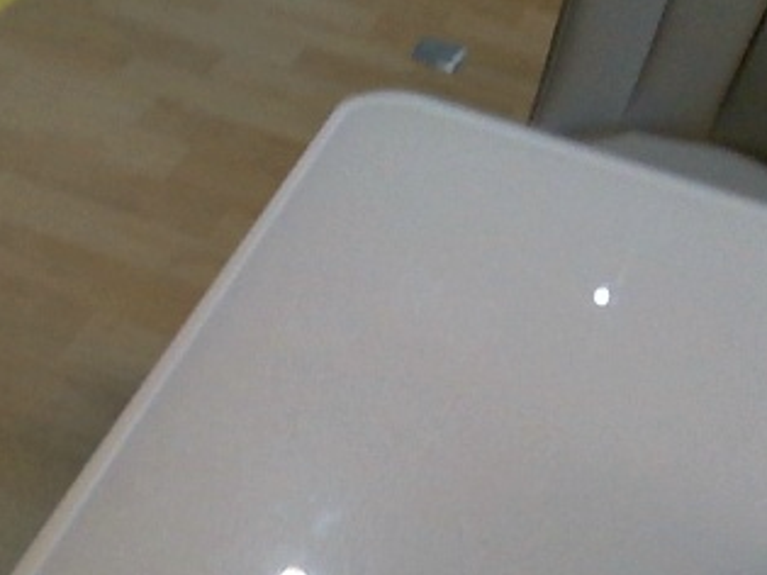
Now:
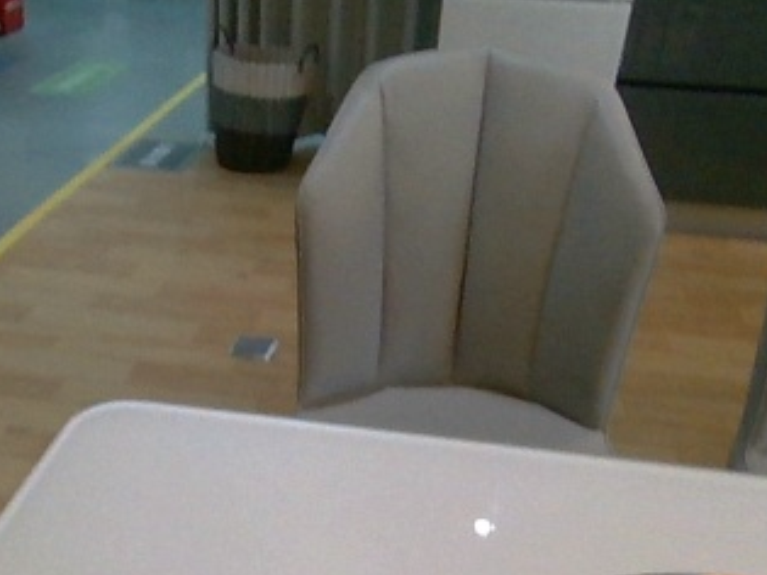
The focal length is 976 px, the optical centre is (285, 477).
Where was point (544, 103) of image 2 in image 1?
out of view
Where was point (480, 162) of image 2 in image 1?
out of view
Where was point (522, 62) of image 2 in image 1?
out of view
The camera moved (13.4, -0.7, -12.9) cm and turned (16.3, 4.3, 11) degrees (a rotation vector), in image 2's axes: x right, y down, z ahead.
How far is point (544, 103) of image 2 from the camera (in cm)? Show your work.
Match in image 1: out of view, so can't triangulate
Depth ≈ 128.6 cm
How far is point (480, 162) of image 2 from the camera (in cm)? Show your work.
Match in image 1: out of view, so can't triangulate
Depth ≈ 134.0 cm
